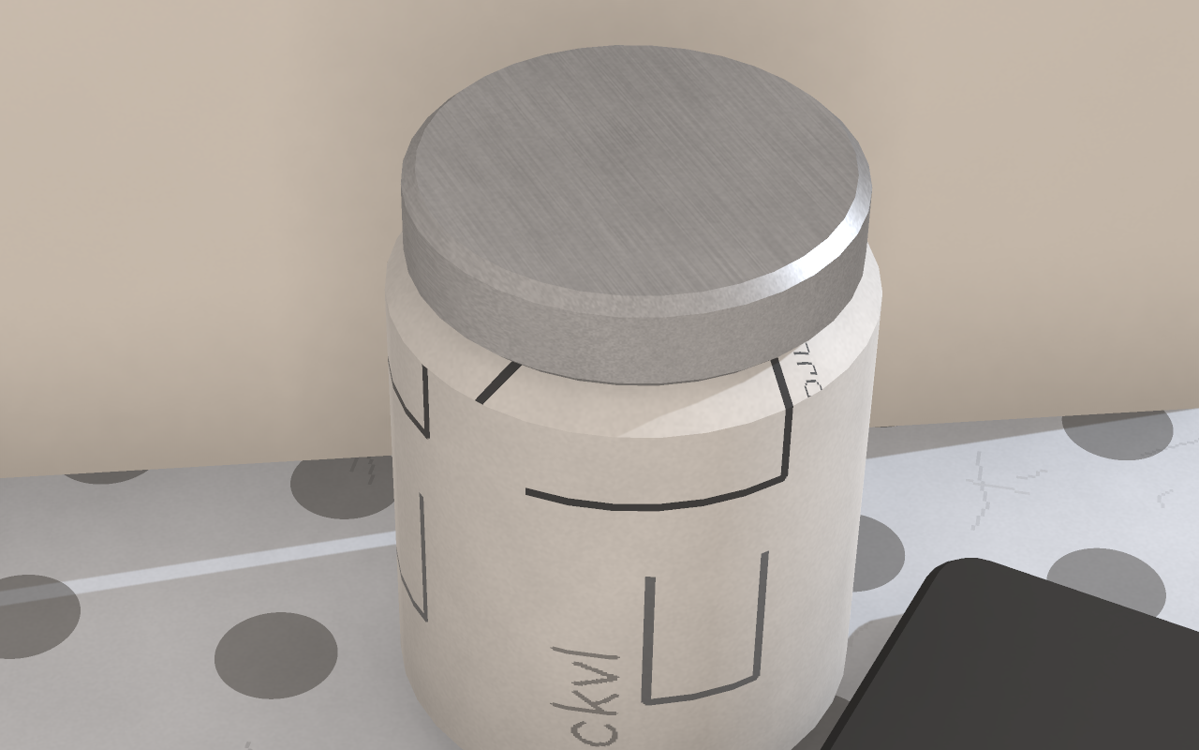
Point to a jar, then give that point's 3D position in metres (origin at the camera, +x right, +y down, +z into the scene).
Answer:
[629, 403], at (0.004, 0.004, 0.357)

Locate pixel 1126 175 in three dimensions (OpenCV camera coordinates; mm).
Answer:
(89, -33, 450)

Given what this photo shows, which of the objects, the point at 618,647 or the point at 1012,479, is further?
the point at 1012,479

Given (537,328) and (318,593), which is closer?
(537,328)

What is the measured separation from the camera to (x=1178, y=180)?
1.484 ft

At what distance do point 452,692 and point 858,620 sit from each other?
7.5 cm

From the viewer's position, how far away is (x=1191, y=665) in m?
0.42

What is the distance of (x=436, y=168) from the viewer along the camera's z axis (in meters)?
0.37

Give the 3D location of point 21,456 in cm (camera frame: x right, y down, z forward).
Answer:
(-10.0, 1.4, 46.3)

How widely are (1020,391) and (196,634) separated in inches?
5.98

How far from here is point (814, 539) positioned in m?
0.38

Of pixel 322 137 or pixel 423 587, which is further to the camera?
pixel 322 137

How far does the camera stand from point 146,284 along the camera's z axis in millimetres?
443

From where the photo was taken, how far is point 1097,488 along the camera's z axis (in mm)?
467

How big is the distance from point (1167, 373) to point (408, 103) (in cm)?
14.8

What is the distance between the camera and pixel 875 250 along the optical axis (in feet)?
1.49

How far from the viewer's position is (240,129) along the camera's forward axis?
1.398 ft
